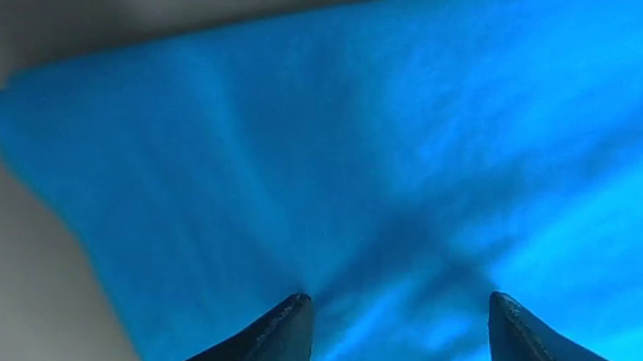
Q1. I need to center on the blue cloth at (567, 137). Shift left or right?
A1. Right.

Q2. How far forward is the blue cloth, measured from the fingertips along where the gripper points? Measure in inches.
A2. 1 in.

